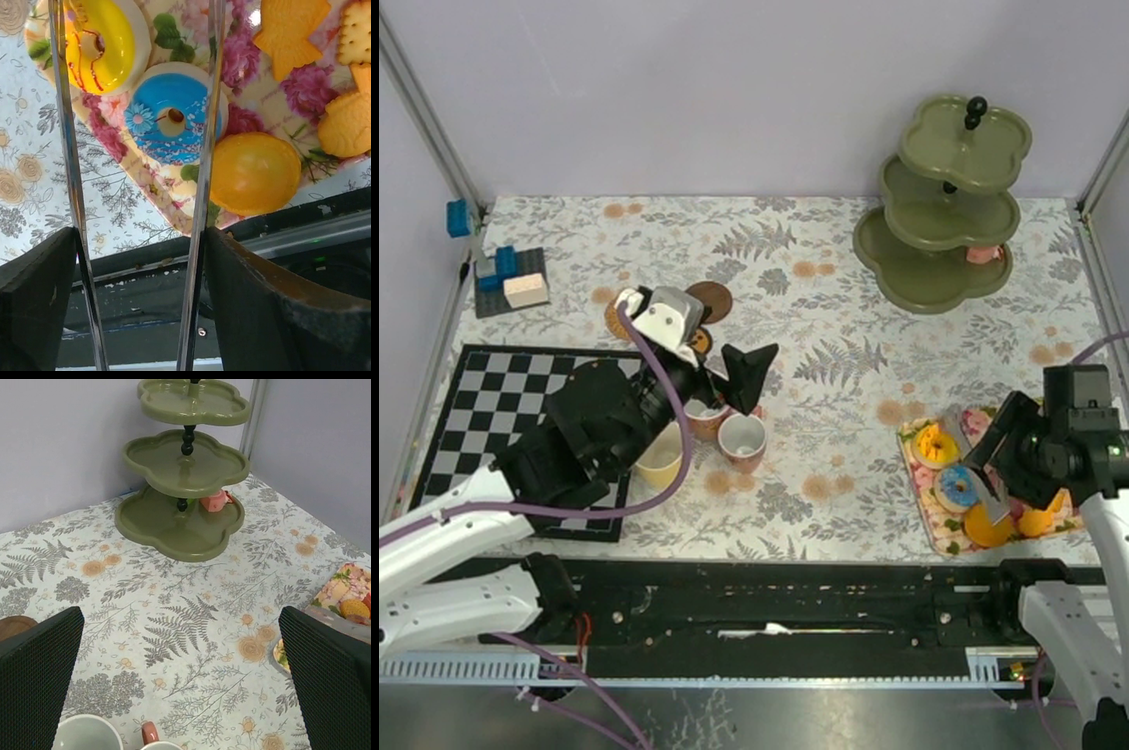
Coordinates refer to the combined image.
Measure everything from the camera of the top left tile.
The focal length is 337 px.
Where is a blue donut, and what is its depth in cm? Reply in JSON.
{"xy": [174, 116], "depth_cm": 23.3}
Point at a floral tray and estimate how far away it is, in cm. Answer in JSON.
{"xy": [263, 66], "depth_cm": 21.1}
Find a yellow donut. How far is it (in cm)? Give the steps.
Position in the image: (108, 46)
Endpoints: (66, 49), (150, 44)
Span in the image = √((150 - 66)² + (49 - 44)²) = 84 px
Physical span ≈ 5.6 cm
Depth = focal length × physical span / span in the image = 337 × 5.6 / 84 = 22.5 cm
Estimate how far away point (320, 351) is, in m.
0.06
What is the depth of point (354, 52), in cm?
18.5
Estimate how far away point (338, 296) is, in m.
0.07
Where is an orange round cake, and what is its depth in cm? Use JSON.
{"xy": [256, 172], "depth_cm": 21.3}
